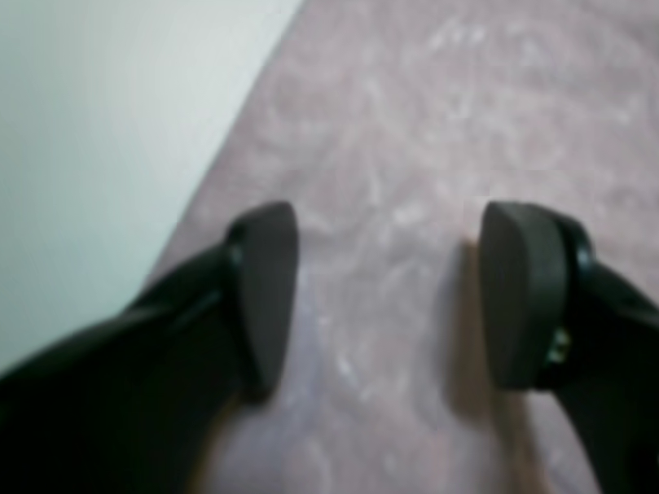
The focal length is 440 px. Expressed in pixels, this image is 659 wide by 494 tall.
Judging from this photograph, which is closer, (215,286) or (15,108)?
(215,286)

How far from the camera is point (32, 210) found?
13.1 centimetres

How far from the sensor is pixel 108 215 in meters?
0.130

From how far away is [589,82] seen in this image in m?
0.137

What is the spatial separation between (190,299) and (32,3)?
0.411ft

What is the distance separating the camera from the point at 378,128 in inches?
5.31

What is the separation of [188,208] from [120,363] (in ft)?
0.231

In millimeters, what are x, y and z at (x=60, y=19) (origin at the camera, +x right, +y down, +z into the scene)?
(-79, -68, 146)

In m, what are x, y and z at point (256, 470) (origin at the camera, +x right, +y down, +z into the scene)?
(-0.018, 0.056, 0.112)

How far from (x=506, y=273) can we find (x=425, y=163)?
2.15 inches

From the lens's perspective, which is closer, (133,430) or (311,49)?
(133,430)

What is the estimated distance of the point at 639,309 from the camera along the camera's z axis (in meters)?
0.067

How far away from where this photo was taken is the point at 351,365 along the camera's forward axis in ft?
0.385

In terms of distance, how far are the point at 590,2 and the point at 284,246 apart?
0.138m

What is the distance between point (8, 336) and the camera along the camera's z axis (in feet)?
0.401

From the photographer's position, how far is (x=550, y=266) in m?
0.074

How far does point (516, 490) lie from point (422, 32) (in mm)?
139

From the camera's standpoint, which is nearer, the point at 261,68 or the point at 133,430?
the point at 133,430

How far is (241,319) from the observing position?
0.085 meters

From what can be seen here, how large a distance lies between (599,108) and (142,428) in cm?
15.1

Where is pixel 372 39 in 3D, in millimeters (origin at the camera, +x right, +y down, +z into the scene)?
(14, -66, 143)
